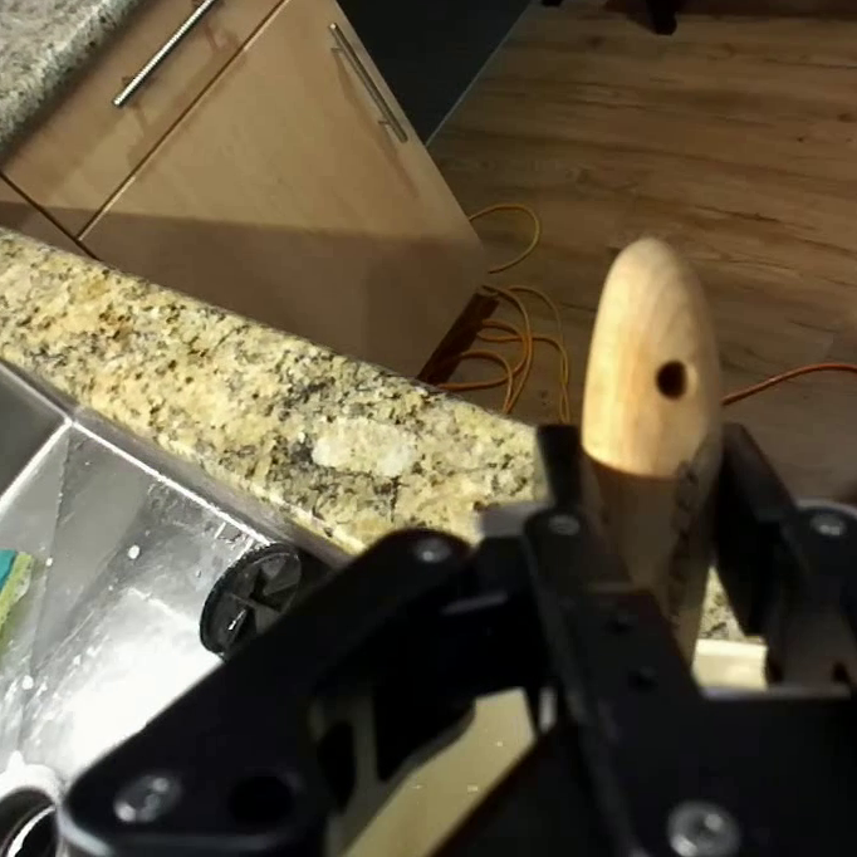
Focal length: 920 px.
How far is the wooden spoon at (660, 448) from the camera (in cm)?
15.1
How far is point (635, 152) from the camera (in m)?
1.762
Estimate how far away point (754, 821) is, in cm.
7.1
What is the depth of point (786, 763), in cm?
8.7
